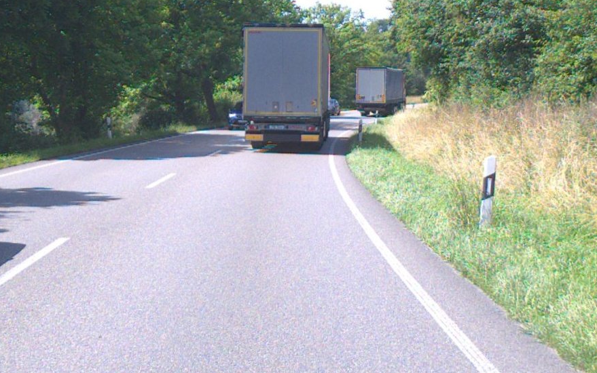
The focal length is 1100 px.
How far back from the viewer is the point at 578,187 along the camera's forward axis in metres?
15.0

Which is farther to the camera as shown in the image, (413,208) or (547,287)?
(413,208)

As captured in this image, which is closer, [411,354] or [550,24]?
[411,354]

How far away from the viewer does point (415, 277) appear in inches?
404

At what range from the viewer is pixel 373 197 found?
19174 mm

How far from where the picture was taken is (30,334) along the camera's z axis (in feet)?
24.3

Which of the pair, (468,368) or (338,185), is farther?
(338,185)

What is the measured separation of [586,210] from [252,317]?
7.08 meters

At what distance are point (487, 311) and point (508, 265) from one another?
1.28 meters

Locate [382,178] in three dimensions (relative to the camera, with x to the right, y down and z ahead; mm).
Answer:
(1640, -152, 21778)

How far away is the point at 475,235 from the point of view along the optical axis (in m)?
11.4

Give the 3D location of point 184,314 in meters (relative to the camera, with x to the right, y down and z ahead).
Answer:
(-0.85, 0.91, 8.23)

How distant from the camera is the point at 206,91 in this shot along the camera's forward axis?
73.8 meters

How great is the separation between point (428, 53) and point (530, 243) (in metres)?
41.6

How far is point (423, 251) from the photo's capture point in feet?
39.6

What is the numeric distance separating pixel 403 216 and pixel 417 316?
23.6ft

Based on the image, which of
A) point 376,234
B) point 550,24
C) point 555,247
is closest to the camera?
point 555,247

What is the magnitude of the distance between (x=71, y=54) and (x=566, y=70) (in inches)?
804

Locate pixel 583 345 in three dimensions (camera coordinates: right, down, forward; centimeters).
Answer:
(177, 93, 699)

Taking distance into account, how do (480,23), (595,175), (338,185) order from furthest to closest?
(480,23) > (338,185) > (595,175)

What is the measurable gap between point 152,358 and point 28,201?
36.1ft

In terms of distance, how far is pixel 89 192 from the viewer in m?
18.9

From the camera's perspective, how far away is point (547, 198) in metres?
15.3
